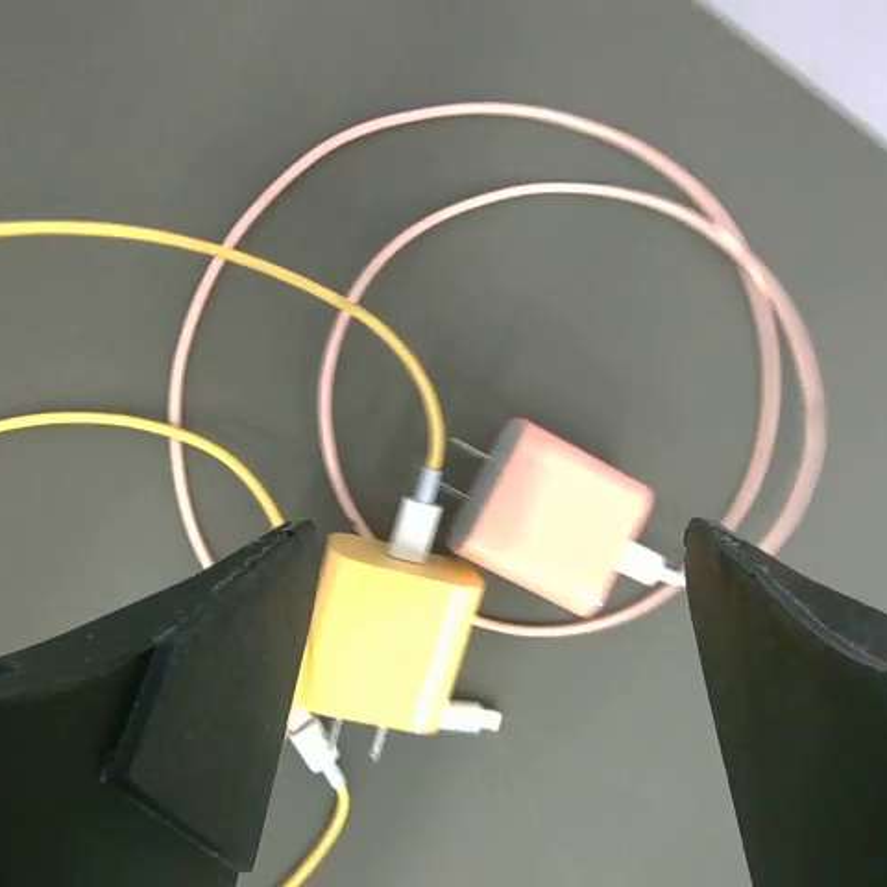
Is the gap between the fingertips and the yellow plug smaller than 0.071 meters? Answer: Yes.
